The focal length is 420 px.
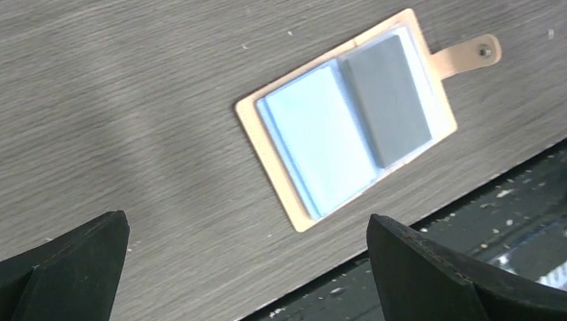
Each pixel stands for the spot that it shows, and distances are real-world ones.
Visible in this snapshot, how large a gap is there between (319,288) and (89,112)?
20.2 centimetres

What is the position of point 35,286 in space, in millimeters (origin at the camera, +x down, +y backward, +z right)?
(26, -82, -52)

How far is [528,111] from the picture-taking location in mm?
381

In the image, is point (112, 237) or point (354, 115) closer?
point (112, 237)

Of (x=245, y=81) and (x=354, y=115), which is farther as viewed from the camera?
(x=354, y=115)

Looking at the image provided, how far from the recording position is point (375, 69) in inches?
11.91

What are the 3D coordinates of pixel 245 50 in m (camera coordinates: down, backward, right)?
(-0.072, -0.275, -0.026)

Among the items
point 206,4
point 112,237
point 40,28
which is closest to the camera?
point 112,237

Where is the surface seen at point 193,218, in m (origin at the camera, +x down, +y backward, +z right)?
(0.038, -0.270, -0.060)

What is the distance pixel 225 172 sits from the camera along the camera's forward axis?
0.276 meters

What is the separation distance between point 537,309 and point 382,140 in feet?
0.823

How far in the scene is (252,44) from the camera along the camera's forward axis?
276 millimetres

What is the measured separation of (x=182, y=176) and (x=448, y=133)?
0.696 ft

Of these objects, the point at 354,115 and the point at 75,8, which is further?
the point at 354,115

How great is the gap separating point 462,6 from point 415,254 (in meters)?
0.296

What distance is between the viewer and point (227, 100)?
0.272 metres

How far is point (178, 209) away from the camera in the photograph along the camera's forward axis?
26.5 cm

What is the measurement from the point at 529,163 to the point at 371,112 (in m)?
0.188

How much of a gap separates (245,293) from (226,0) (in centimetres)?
19.8

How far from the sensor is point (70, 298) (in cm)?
9.9

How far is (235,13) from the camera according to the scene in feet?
0.886

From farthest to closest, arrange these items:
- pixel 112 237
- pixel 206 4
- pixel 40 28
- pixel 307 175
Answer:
pixel 307 175 > pixel 206 4 > pixel 40 28 > pixel 112 237

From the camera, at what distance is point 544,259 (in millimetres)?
401
